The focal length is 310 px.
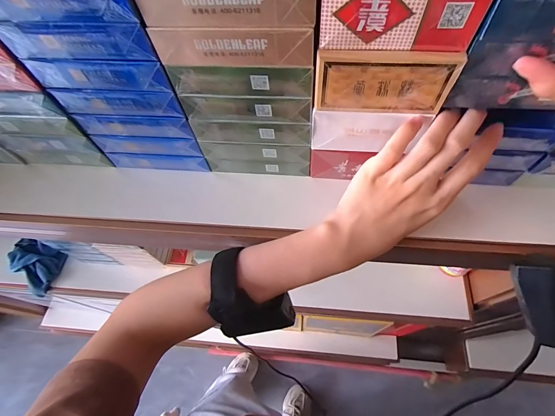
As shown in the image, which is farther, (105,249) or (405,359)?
(405,359)

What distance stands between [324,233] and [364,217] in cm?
3.4

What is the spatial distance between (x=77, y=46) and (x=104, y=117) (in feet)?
0.23

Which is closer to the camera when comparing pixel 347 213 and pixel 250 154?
pixel 347 213

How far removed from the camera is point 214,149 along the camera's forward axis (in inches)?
11.49

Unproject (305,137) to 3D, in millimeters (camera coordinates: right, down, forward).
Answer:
(24, -60, 263)

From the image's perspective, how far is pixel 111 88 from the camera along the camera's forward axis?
239 millimetres

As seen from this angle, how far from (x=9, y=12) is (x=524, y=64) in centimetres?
30.3

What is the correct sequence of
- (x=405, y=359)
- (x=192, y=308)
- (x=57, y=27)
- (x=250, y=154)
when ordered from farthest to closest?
1. (x=405, y=359)
2. (x=250, y=154)
3. (x=192, y=308)
4. (x=57, y=27)

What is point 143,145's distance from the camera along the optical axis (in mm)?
298

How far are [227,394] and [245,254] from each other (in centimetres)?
47.8

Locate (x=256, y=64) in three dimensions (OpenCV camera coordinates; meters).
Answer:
(-0.013, -0.093, 0.204)

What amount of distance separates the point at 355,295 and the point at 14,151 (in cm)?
108.8

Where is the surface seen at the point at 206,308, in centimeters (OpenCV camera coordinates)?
(-5.8, 8.3, 26.0)

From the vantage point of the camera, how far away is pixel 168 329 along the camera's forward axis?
0.26m

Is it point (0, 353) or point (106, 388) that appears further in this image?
point (0, 353)

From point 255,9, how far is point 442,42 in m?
0.11

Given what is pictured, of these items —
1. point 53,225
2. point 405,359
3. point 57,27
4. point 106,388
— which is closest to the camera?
point 57,27

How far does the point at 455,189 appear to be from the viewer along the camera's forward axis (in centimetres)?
22.7

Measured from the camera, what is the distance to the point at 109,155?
0.32 m

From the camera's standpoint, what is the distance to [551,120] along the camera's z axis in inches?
9.07

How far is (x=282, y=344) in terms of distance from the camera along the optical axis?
115.8 cm

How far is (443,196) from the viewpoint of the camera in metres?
0.23
